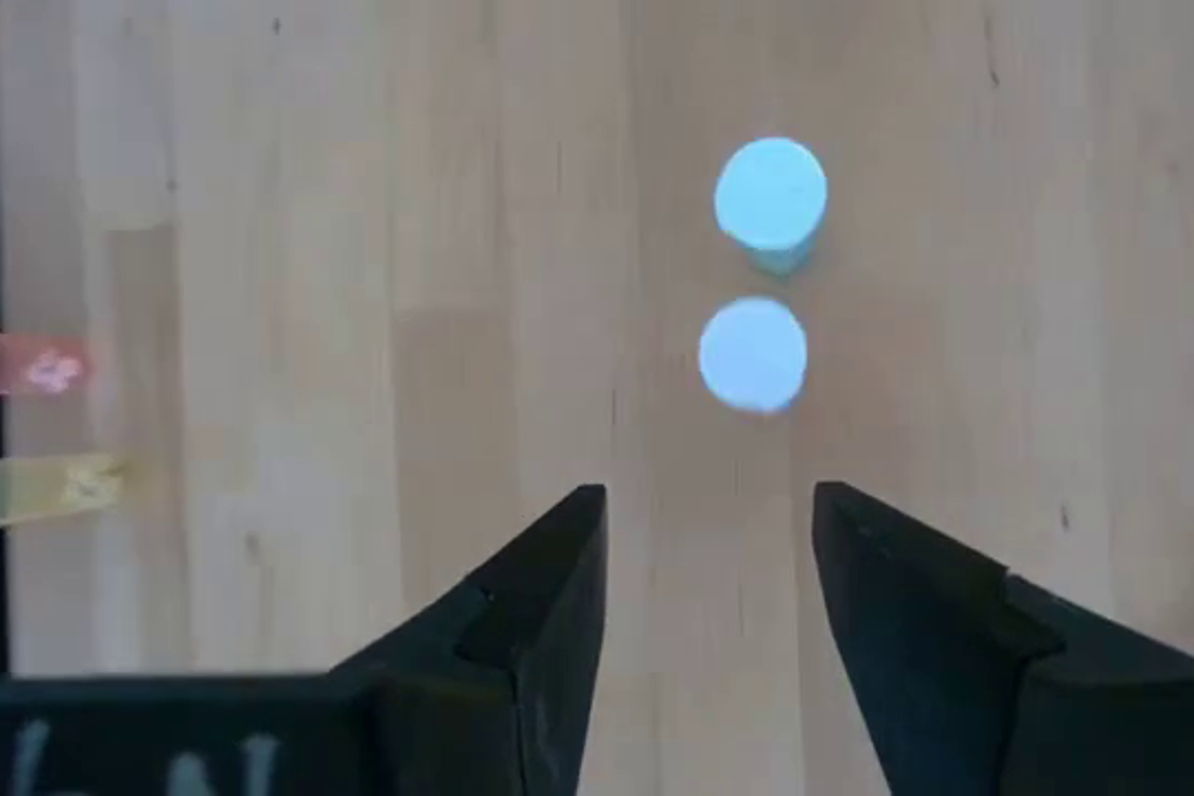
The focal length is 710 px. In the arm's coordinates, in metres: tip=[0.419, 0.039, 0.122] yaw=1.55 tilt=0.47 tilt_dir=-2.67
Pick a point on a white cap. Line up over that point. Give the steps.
White cap: at (752, 354)
Spot straight below the gripper: (766, 468)
Offset right in the picture ≈ 0.001 m
Offset up in the picture ≈ 0.030 m
Picture right, in the arm's axes = (cos(yaw), sin(yaw)) = (cos(1.55), sin(1.55)) = (0.021, 1.000)
Picture up, in the arm's axes = (-sin(yaw), cos(yaw)) = (-1.000, 0.021)
Move = offset right × picture right + offset up × picture up = 0.001 × (0.021, 1.000) + 0.030 × (-1.000, 0.021) = (-0.030, 0.002) m
Goal = tip + move = (0.419, 0.039) + (-0.030, 0.002) = (0.389, 0.041) m
Length of the move = √((-0.030)² + 0.002²) = 0.030 m
Lined up before moving (within 0.02 m)? 0.030 ≥ 0.02, so no
